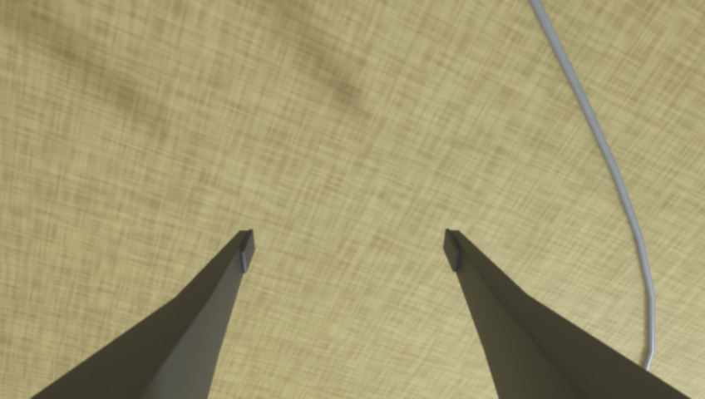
Prompt: Which ways, and how much each, should the gripper shift so its fingertips land on the point at (6, 294)? Report lengths in meters. No need to be exact. Positive means left and up and forward.
Response: +0.15, -0.04, +0.02

Prompt: In the left-right direction, how far is the point at (51, 100) from the fingers? Report lengths in meters. No need to be exact. Positive means left.
Response: +0.10

Prompt: What lateral offset separates the point at (635, 220) from the gripper's fingertips? Report lengths in meters. No need to be exact. Count left as positive.
Response: -0.12

Prompt: Would you say the end effector should go up or down, in its camera view, to point directly at the point at (51, 100)?
Response: up

Prompt: If the end effector travels 0.06 meters straight along where it's pointed, does it stop short of the point at (635, 220)?
Response: no

